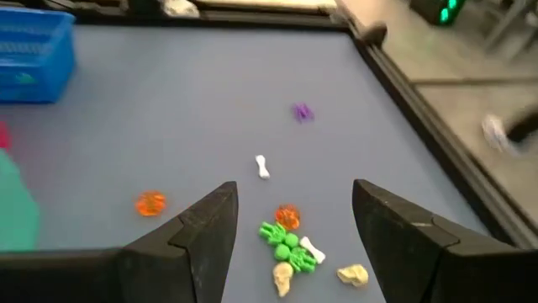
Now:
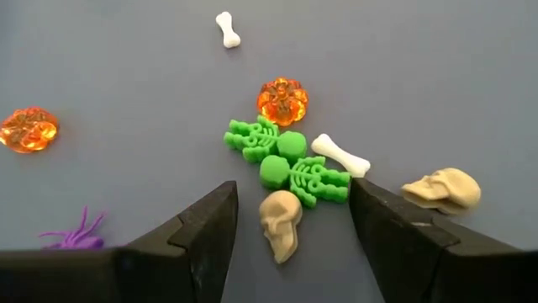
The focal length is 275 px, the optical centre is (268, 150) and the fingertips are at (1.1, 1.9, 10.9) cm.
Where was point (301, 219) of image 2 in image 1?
[291, 278]
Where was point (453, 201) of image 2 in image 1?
[357, 279]
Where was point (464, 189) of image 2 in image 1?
[362, 275]
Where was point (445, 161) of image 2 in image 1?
[358, 260]
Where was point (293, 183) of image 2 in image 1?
[291, 259]
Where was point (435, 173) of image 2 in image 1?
[352, 266]
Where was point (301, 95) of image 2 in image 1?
[298, 215]
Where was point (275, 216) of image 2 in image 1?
[282, 274]
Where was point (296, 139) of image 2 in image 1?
[294, 238]
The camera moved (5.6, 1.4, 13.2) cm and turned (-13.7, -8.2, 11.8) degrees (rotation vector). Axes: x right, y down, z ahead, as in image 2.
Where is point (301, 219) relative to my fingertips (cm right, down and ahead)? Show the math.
In image 1: (291, 278)
Lens distortion: small
Without the rotation = (291, 278) rotated by (13.7, 8.2, -11.8) degrees = (346, 197)
Shift in x = 346 - 301 = 45 px
Pixels from centre = 346 - 268 = 78 px
Depth = (focal length × move right - pixels from centre × move ahead) / shift = (275 × 5.6 - 78 × 13.2) / 45 = (1540 - 1029.6) / 45 = 510.4 / 45 = 11.3 cm
Right of the camera = (x - centre x) × depth / focal length = (301 - 268) × 11.3 / 275 = 1.4 cm
Down from the camera = (y - centre y) × depth / focal length = (219 - 150) × 11.3 / 275 = 2.8 cm
From the fingertips = (right, down, depth) - fingertips = (1.4, 2.8, 11.3) - (1.1, 1.9, 10.9) = (0.3, 0.9, 0.4) cm
Between the fingers? maybe
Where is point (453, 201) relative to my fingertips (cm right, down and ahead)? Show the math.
In image 1: (357, 279)
Lens distortion: small
Without the rotation = (357, 279) rotated by (13.7, 8.2, -11.8) degrees = (413, 187)
Shift in x = 413 - 453 = -40 px
Pixels from centre = 413 - 268 = 145 px
Depth = (focal length × move right - pixels from centre × move ahead) / shift = (275 × 5.6 - 145 × 13.2) / (-40) = (1540 - 1914) / (-40) = -374 / (-40) = 9.3 cm
Right of the camera = (x - centre x) × depth / focal length = (453 - 268) × 9.3 / 275 = 6.3 cm
Down from the camera = (y - centre y) × depth / focal length = (201 - 150) × 9.3 / 275 = 1.7 cm
From the fingertips = (right, down, depth) - fingertips = (6.3, 1.7, 9.3) - (1.1, 1.9, 10.9) = (5.2, -0.2, -1.6) cm
Between the fingers? no
